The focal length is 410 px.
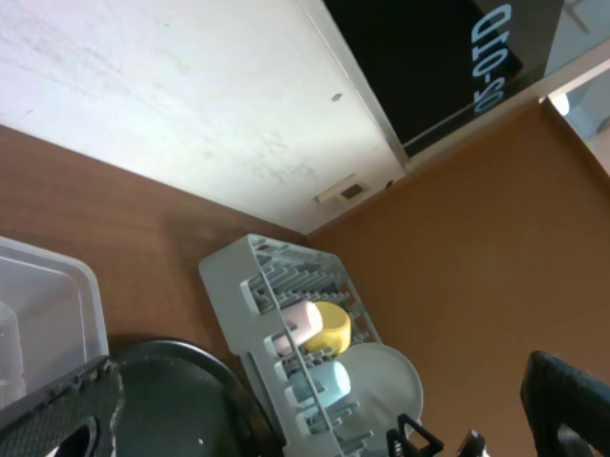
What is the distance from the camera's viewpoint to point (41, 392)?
76 millimetres

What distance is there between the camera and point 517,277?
1.05 meters

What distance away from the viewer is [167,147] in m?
0.66

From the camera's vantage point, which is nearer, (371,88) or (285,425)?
(285,425)

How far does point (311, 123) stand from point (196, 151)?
0.22m

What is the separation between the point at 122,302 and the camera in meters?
0.51

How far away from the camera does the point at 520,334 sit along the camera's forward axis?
3.355 ft

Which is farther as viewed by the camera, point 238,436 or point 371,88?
point 371,88

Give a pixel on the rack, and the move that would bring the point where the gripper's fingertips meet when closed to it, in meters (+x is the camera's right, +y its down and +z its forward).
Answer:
(237, 272), offset (-0.111, 0.036, 0.571)

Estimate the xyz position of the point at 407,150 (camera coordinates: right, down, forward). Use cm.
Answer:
(30.0, -22.9, 119.4)

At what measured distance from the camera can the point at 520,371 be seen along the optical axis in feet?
3.30

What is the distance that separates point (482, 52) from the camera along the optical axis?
0.89 metres

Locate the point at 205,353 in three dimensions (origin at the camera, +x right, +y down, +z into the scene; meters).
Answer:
(-0.132, 0.166, 0.555)

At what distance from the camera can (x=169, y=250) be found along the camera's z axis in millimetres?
648

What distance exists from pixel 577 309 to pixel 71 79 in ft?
3.71

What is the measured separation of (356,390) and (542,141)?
2.755ft

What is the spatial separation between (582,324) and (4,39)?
3.936 ft

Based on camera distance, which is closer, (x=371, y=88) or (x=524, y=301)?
(x=371, y=88)
